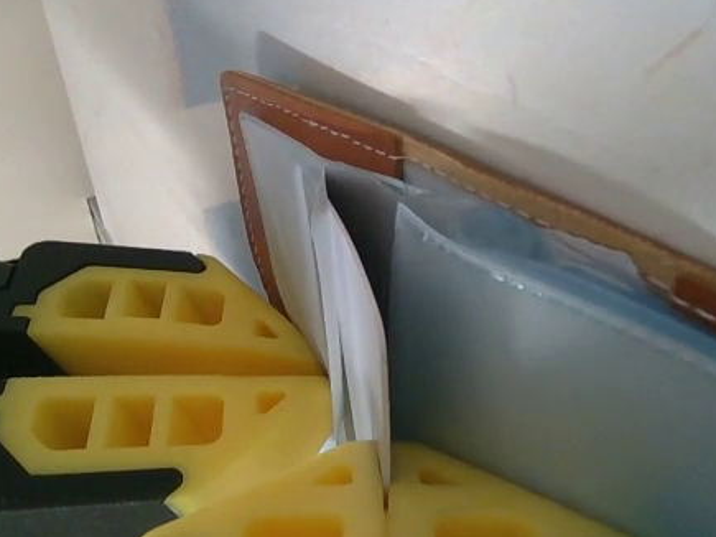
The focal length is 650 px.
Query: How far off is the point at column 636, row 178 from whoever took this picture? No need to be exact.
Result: approximately 59 mm
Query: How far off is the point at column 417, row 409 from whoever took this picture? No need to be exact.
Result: approximately 91 mm
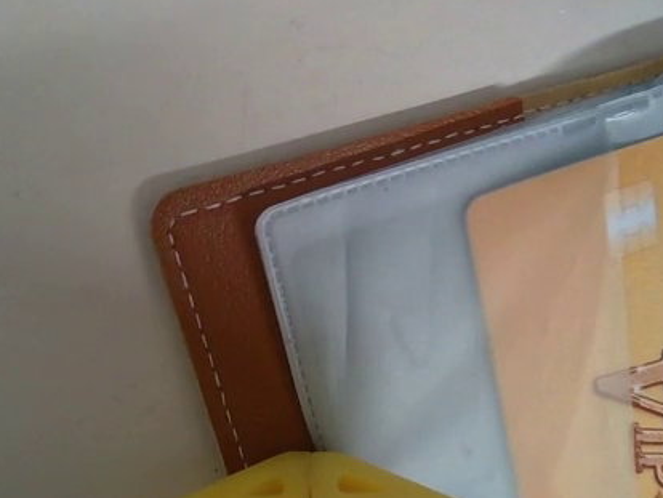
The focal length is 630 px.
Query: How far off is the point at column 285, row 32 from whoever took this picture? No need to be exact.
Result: approximately 86 mm
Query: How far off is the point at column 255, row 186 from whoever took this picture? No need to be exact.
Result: approximately 85 mm
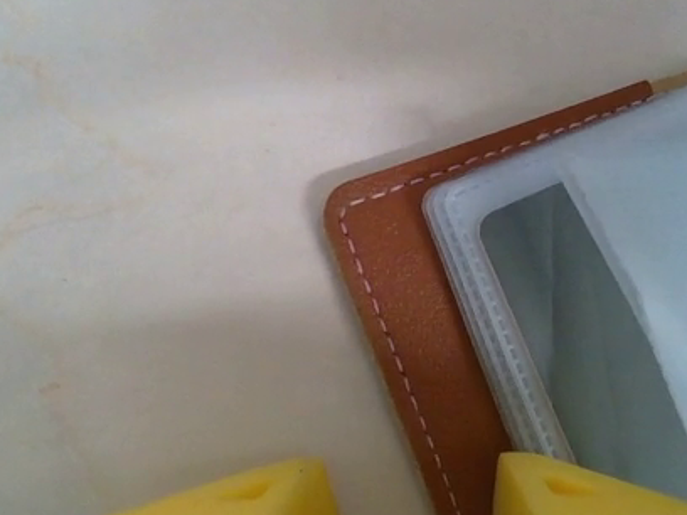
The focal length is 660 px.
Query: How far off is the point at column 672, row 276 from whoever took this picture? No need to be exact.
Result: approximately 87 mm
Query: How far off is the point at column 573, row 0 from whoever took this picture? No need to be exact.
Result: approximately 105 mm
